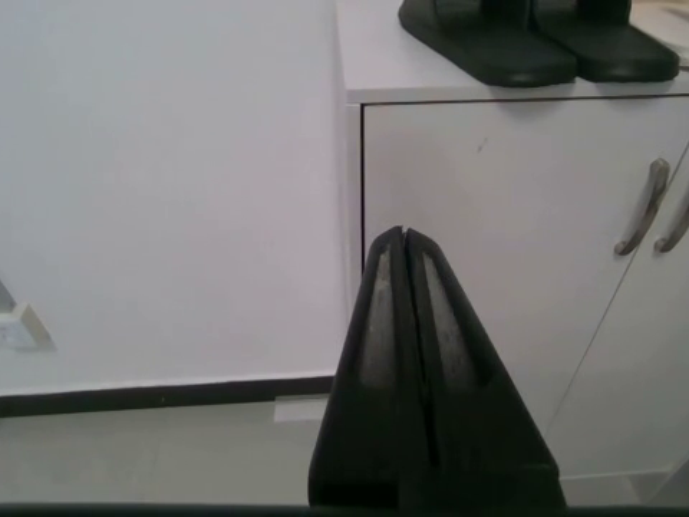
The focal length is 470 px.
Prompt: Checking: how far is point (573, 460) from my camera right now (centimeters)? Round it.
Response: About 68 cm from the camera.

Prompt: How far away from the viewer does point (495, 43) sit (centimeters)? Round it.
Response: Depth: 31 cm.

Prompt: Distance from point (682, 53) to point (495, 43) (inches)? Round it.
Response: Estimated: 5 in.

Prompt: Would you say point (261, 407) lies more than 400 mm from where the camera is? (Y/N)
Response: Y

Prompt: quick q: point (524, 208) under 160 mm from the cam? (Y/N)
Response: N

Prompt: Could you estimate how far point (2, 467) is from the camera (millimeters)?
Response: It's roughly 867 mm from the lens.

